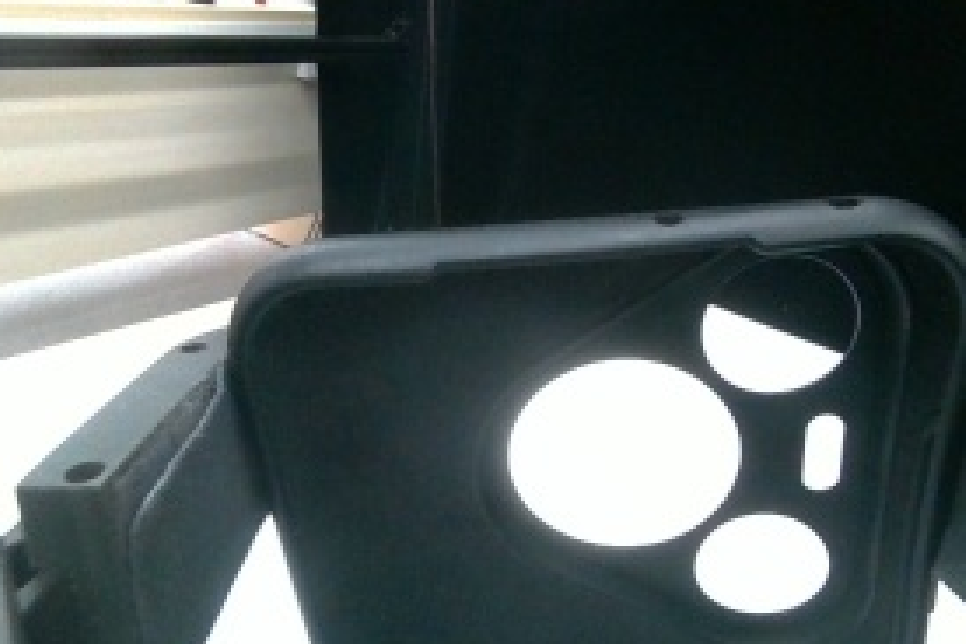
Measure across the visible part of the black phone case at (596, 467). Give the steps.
Real span ~ 7.5 cm
Edge pixels: (264, 467), (953, 467)
Span in the image = 953 - 264 = 689 px
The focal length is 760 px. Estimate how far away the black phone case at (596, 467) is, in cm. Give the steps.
Distance from the camera = focal length * real span / span in the image = 760 * 7.5 / 689 = 8.3 cm
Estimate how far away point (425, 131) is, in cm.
153.3
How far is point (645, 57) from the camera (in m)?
1.409
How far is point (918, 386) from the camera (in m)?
0.080
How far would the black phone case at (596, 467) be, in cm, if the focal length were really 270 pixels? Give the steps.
Distance from the camera = focal length * real span / span in the image = 270 * 7.5 / 689 = 2.9 cm
